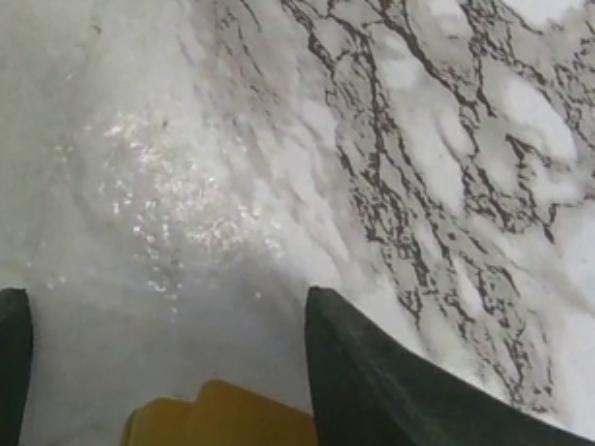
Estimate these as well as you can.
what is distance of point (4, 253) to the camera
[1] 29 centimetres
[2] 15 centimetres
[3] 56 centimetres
2

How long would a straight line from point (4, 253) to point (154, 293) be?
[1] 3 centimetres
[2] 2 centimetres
1

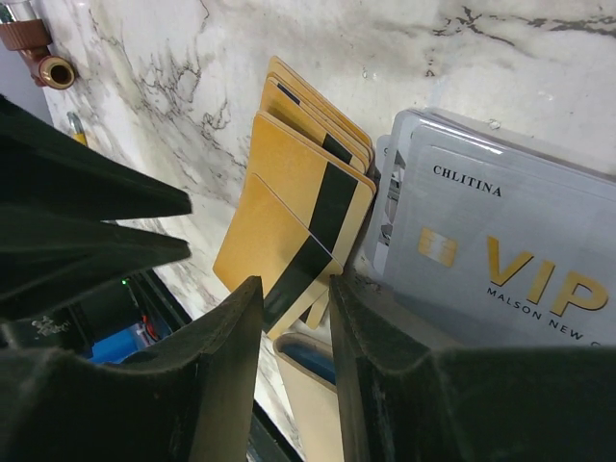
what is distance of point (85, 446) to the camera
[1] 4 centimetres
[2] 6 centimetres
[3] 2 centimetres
1

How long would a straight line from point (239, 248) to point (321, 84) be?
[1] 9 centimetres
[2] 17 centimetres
1

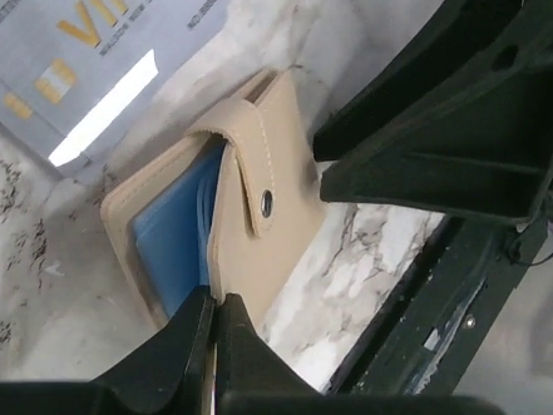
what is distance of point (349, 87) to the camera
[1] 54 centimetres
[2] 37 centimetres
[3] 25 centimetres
3

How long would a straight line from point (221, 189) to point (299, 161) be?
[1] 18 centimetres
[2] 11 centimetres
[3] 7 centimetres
3

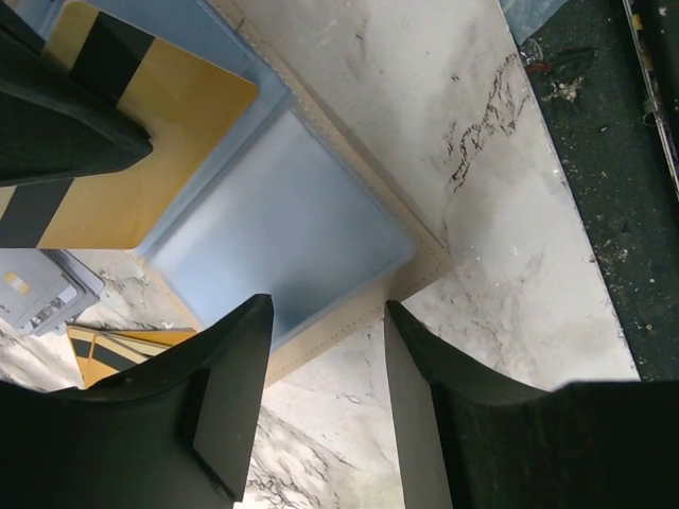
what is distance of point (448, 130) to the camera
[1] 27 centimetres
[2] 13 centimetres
2

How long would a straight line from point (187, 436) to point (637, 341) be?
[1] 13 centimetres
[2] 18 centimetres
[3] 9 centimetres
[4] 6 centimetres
2

